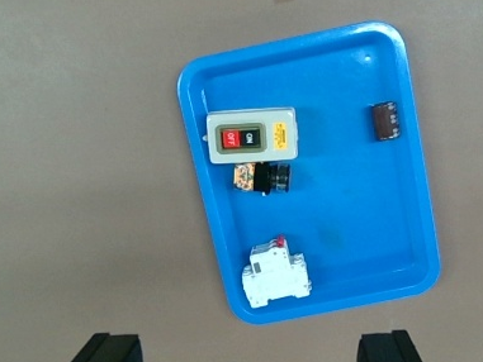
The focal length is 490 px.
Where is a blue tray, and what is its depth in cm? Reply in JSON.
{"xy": [355, 212], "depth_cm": 61.2}
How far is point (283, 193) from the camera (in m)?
0.609
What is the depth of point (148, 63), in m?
0.583
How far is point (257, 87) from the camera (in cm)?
58.6
